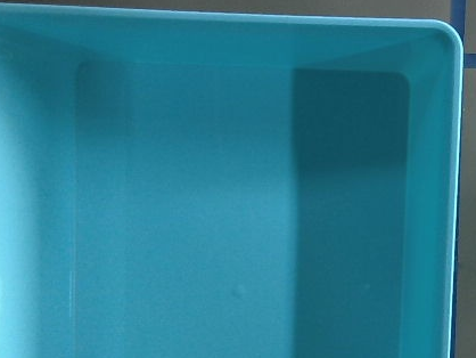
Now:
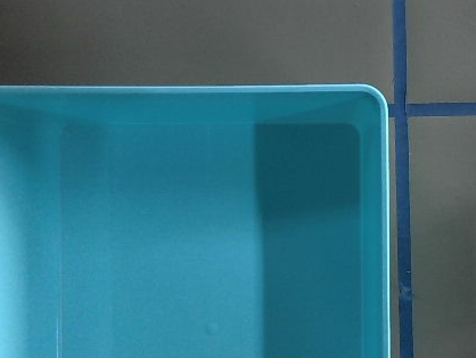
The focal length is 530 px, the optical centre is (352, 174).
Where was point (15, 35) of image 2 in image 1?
out of view
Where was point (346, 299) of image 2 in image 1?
[386, 265]
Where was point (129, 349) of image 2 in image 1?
[147, 309]
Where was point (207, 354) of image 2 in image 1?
[233, 318]
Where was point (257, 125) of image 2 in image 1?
[296, 70]
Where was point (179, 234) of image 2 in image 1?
[205, 187]
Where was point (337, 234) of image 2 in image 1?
[379, 194]
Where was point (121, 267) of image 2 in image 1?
[140, 220]
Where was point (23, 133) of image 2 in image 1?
[34, 66]
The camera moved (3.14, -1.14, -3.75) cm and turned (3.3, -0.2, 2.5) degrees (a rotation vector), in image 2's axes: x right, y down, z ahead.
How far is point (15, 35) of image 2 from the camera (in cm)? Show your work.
Match in image 1: out of view, so can't triangulate
Depth ≈ 39.0 cm
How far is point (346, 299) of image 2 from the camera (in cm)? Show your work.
Match in image 1: (386, 265)
Lens distortion: small
Without the rotation = (386, 265) rotated by (-3.3, 0.2, -2.5) degrees = (393, 295)
Parallax in x = 393 − 346 = 47 px
Pixels from centre = 393 − 352 = 41 px
Depth = (focal length × move right − pixels from centre × move ahead) / parallax = (530 × 3.14 − 41 × (-3.75)) / 47 = (1664.2 − (-153.75)) / 47 = 1817.95 / 47 = 38.7 cm
